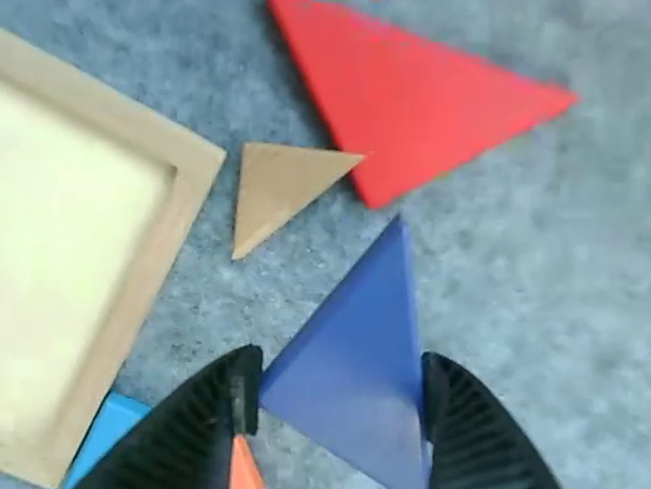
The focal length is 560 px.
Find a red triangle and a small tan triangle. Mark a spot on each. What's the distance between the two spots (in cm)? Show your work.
Red triangle: at (410, 93), depth ≈ 15.7 cm
Small tan triangle: at (280, 186), depth ≈ 15.7 cm
Offset across the image ≈ 4.5 cm
Depth offset = 15.7 - 15.7 = 0.0 cm
Distance = √(offset across the image² + depth offset²) = √(4.5² + 0.0²) = 4.5 cm
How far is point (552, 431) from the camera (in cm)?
19.3
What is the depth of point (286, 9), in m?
0.149
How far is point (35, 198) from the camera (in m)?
0.160
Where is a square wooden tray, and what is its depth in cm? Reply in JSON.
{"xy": [181, 167], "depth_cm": 15.4}
